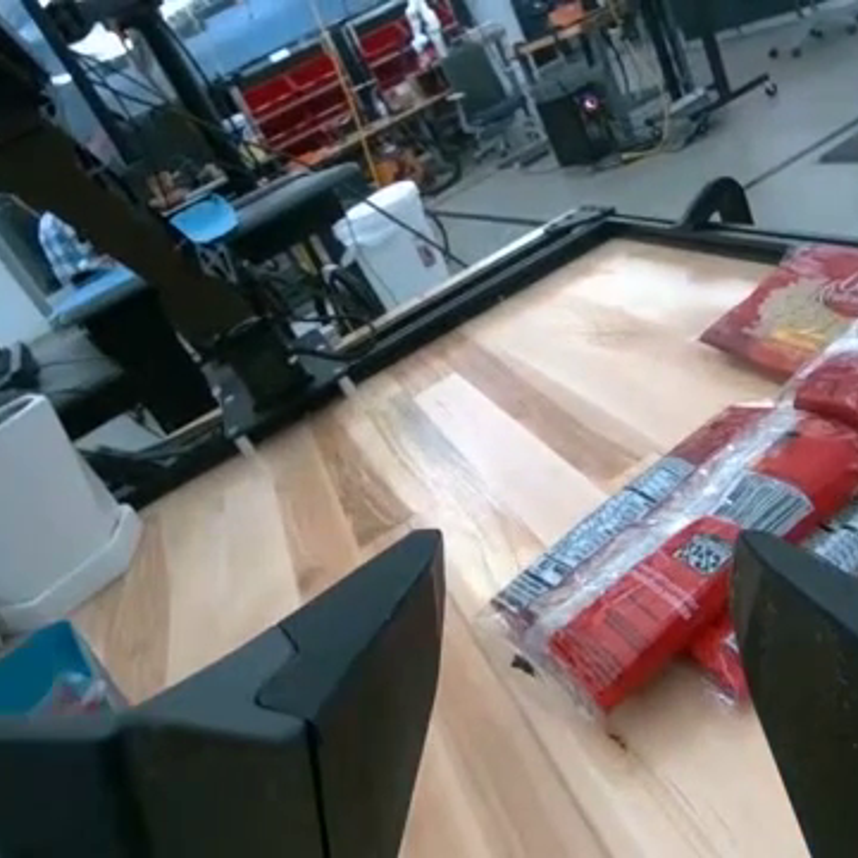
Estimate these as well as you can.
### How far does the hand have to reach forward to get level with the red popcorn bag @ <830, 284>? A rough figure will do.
Looking down the gripper's axis, the fingertips are behind the red popcorn bag @ <830, 284> by 34 centimeters.

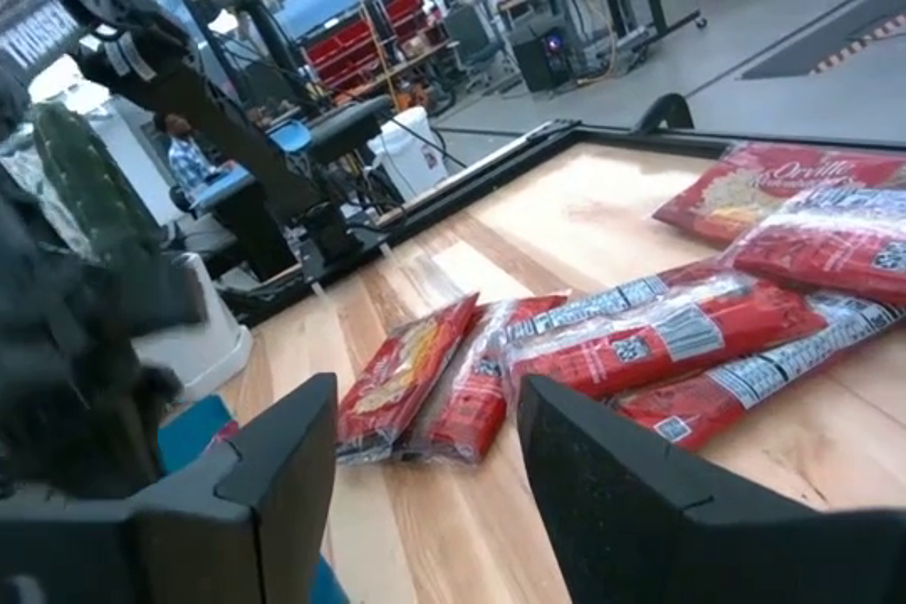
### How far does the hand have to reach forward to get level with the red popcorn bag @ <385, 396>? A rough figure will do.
Looking down the gripper's axis, the fingertips are behind the red popcorn bag @ <385, 396> by 25 centimeters.

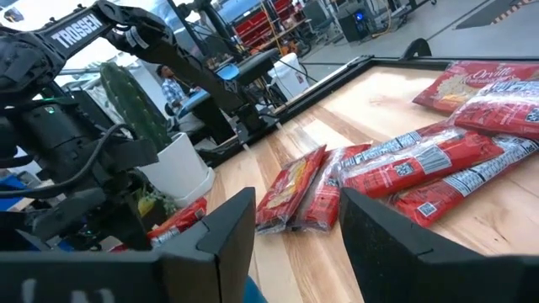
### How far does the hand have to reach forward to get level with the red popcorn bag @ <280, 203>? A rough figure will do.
Looking down the gripper's axis, the fingertips are behind the red popcorn bag @ <280, 203> by 24 centimeters.

